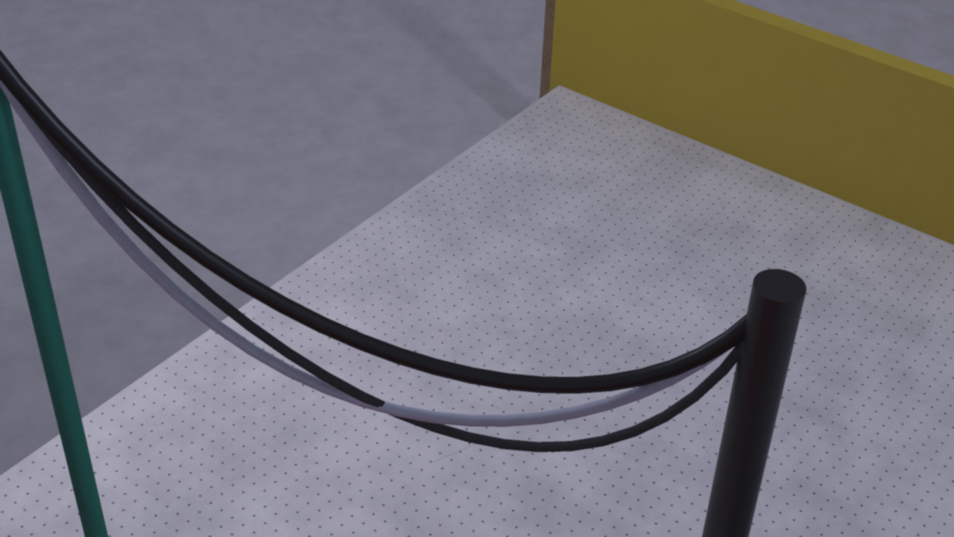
What's the range from the camera to point (x=520, y=175)? Roughly is fine.
Answer:
4 feet
Camera distance of point (x=291, y=77)? Roughly is fine.
Answer:
9 feet
Which is at less depth: point (x=579, y=441) or point (x=262, y=124)?
Answer:
point (x=579, y=441)
Which sits in front relative to the camera, point (x=584, y=412) or point (x=37, y=169)?
Answer:
point (x=584, y=412)
depth from camera for point (x=4, y=438)
Roughly is fine.
Answer:
6 feet
What's the 3D distance point (x=579, y=441) to point (x=262, y=124)? Roughly is fine.
Answer:
6 feet
